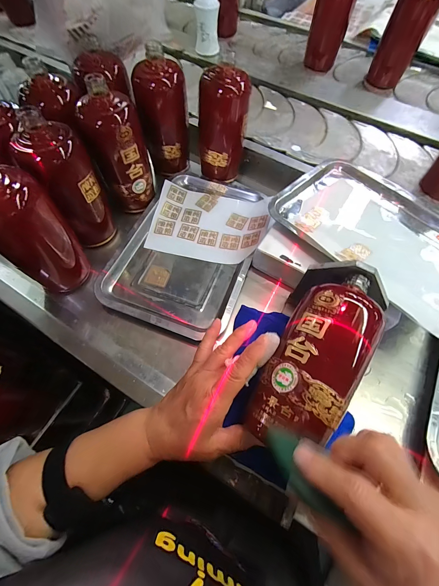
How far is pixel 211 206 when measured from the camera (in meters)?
0.483

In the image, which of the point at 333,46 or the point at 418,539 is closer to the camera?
the point at 418,539

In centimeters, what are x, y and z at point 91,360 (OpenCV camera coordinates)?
(-16.8, 8.9, 34.2)

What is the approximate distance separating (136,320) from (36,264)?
157 mm

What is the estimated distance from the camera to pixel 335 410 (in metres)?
0.223

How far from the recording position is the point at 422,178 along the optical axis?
491mm

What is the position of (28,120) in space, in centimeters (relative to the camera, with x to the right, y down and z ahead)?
(-21.5, -19.4, 29.2)

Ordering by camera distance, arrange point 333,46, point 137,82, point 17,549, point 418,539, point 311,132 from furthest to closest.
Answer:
point 333,46
point 311,132
point 137,82
point 17,549
point 418,539

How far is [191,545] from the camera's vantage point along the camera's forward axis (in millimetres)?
226

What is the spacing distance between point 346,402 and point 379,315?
0.292 feet

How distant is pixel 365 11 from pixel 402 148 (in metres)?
0.693

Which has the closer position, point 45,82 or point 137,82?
point 45,82

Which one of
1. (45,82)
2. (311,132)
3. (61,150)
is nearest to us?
(61,150)

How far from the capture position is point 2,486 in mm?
230

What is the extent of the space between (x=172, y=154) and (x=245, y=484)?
51.1cm

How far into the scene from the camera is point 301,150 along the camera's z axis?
1.716 ft

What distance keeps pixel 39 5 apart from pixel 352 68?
26.54 inches

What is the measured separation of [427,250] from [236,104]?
371mm

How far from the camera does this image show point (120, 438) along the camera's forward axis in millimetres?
254

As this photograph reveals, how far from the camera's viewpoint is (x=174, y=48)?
2.189 ft

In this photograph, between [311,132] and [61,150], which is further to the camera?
[311,132]

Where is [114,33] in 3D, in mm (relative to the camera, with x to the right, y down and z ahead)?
(-157, -386, 386)

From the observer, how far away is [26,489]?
23.3cm
